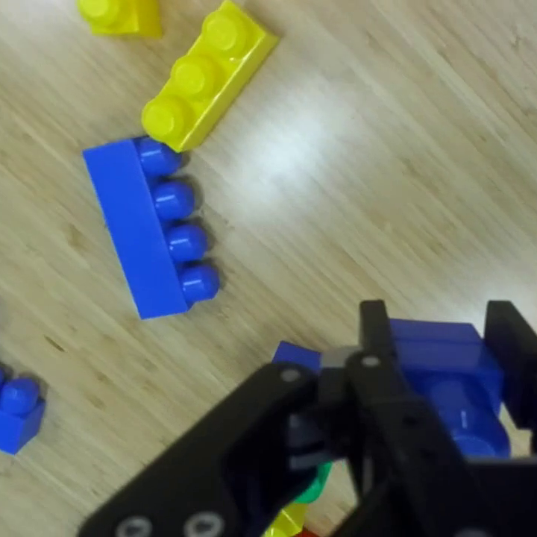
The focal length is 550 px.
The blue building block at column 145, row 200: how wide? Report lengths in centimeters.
about 5.8 cm
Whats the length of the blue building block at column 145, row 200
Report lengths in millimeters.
about 124 mm
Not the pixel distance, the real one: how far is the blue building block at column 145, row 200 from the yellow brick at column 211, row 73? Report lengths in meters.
about 0.102 m
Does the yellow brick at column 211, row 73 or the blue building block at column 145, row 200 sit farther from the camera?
the blue building block
